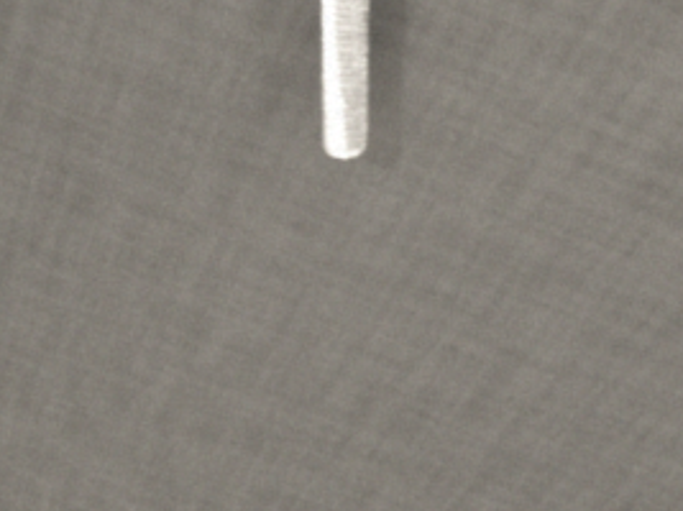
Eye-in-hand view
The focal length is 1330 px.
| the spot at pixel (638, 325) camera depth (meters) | 0.201 |
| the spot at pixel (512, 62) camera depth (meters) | 0.173 |
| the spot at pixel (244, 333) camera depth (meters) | 0.216 |
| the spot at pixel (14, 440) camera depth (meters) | 0.245 |
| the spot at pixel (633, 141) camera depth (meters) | 0.179 |
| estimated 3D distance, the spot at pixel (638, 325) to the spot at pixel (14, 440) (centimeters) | 11.6 |
